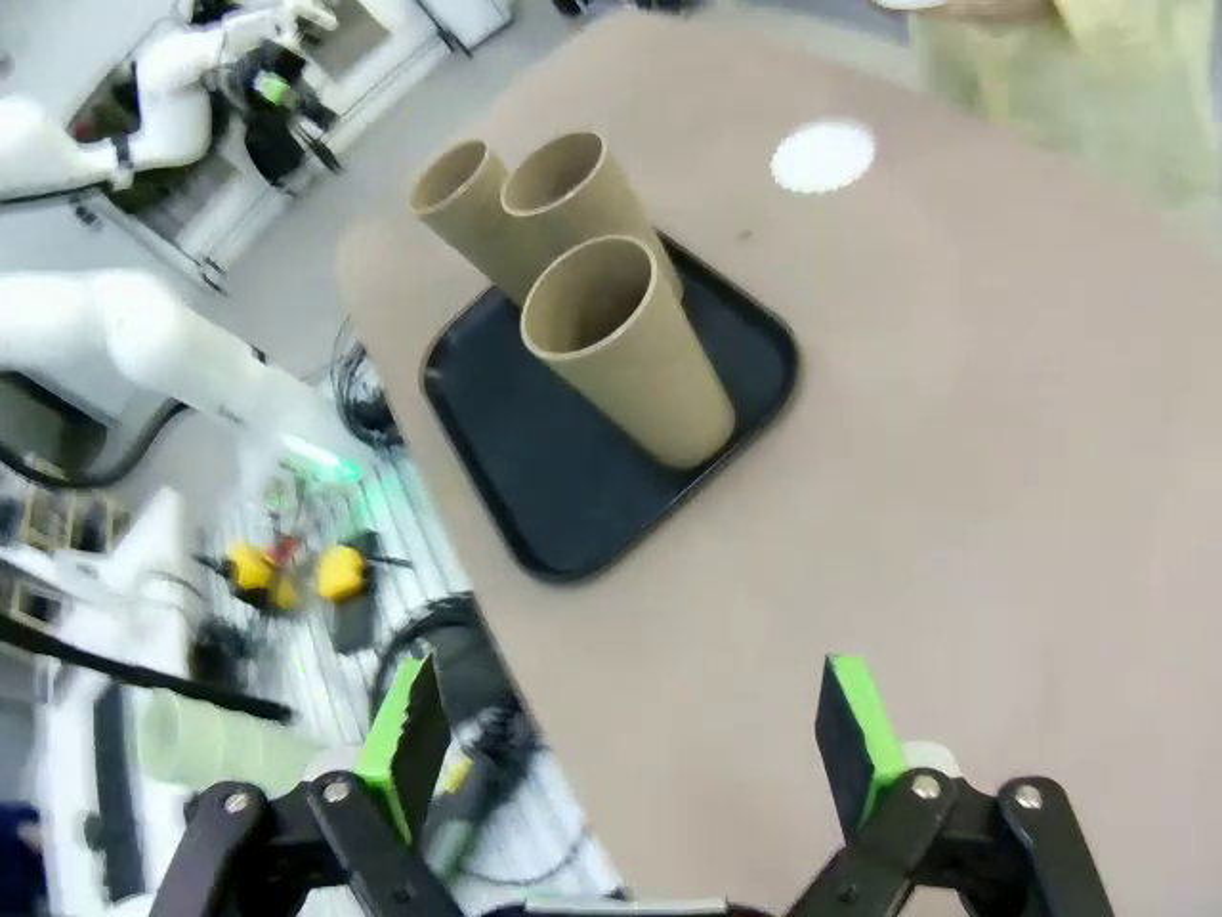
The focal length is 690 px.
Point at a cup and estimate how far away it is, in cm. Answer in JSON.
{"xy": [569, 211], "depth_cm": 43.7}
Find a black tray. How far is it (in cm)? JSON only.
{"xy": [569, 491], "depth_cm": 52.8}
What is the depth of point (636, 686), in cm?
43.6
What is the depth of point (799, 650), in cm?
39.8
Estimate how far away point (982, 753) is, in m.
0.323
